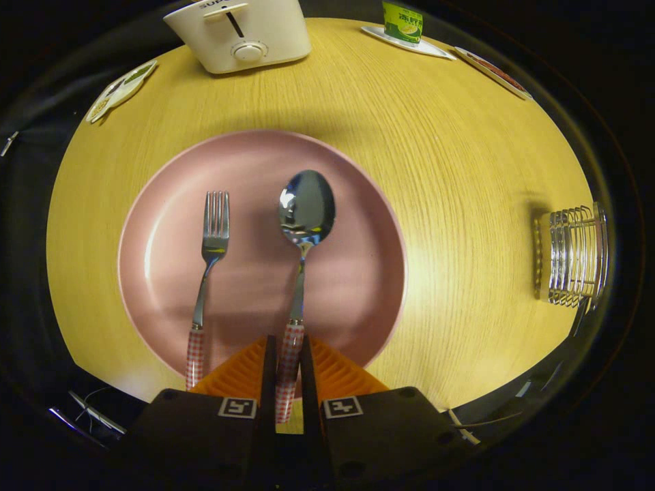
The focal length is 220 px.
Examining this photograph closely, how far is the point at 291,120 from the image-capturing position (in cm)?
16.4

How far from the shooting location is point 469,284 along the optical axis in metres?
0.159

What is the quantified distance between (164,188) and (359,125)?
6.80 inches

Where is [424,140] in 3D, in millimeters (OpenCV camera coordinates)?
(89, -105, 163)

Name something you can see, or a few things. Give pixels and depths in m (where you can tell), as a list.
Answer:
- holder (573, 256)
- toaster (239, 34)
- pink plate (356, 286): 0.149 m
- table (462, 157): 0.162 m
- spoon (304, 226): 0.146 m
- fork (210, 258): 0.145 m

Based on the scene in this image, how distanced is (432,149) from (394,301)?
14.8cm

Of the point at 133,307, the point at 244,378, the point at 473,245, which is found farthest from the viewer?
the point at 473,245

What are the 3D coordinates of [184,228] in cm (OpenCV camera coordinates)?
(-11.0, -1.6, 14.8)

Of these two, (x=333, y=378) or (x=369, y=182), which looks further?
(x=369, y=182)

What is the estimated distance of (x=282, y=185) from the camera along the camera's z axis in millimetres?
153

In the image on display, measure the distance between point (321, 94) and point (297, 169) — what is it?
0.347 ft

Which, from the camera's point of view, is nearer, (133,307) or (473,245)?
(133,307)

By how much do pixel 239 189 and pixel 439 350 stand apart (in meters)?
0.221

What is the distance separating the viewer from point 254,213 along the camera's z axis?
15.2 centimetres

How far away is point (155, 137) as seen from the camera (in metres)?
0.164

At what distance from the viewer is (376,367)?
155mm

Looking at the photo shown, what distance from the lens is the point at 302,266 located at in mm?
145

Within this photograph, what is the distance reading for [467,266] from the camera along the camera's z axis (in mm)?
159
